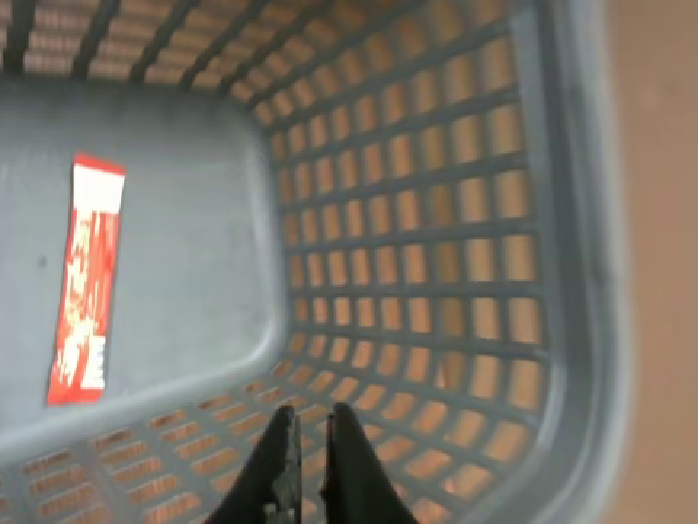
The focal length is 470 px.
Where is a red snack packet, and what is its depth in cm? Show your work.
Location: (77, 371)
Edges: (74, 402), (101, 160)
Apparent span = √((101 − 74)² + (402 − 160)²) = 244 px
Real span ≈ 16.0 cm
Depth = focal length × real span / apparent span = 470 × 16.0 / 244 = 30.8 cm
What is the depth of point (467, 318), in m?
0.296
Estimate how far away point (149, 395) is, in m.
0.329
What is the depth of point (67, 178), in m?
0.305
